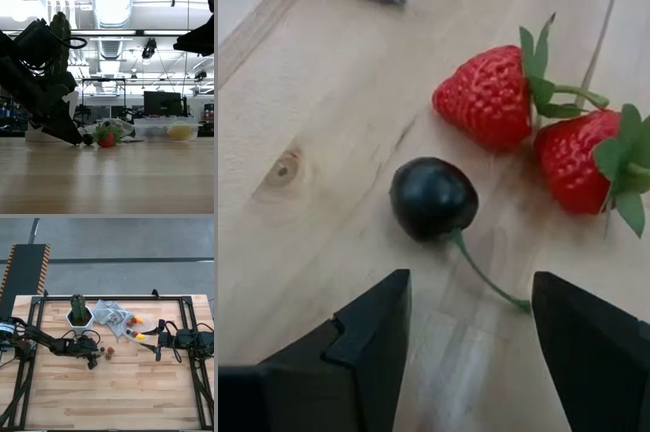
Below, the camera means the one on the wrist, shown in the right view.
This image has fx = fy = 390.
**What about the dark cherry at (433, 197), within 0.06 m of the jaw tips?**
yes

